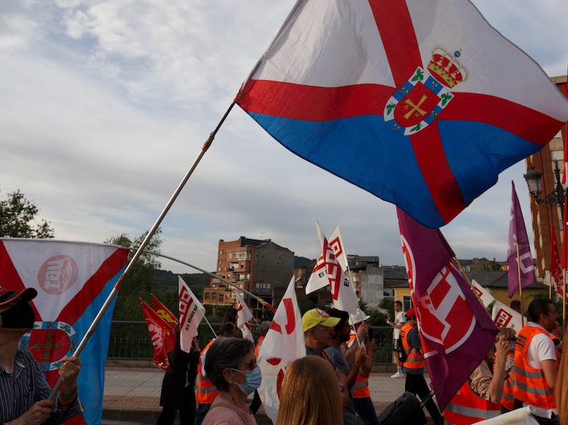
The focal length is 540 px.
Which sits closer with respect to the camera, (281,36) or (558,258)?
(281,36)

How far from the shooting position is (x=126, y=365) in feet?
52.6

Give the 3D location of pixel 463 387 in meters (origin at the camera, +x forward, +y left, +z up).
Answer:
(5.14, -1.71, -1.65)

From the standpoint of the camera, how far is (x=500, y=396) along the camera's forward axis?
4.68m

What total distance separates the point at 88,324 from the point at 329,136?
8.34 feet

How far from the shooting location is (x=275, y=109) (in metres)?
3.64

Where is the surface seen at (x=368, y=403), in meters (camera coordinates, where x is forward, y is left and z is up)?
(6.62, -1.04, -2.29)

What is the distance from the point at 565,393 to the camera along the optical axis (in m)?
3.05

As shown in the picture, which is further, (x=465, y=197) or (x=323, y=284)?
(x=323, y=284)

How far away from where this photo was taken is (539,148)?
3.70m

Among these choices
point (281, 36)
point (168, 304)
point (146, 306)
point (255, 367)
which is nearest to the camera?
point (255, 367)

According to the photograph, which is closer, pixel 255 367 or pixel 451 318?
pixel 255 367

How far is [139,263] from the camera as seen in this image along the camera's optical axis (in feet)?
202

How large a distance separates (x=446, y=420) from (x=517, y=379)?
0.76 metres

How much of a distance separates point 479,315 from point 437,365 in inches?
22.8

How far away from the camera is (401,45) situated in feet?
12.5

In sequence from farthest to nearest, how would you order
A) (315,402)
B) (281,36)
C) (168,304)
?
(168,304)
(281,36)
(315,402)

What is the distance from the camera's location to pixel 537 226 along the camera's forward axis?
165ft

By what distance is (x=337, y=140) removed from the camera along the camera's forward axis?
3727mm

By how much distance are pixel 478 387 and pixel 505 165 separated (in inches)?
92.4

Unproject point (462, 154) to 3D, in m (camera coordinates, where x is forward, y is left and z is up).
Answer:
(3.67, -1.25, 0.41)

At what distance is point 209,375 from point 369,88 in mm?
2192

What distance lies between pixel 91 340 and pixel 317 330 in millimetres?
1900
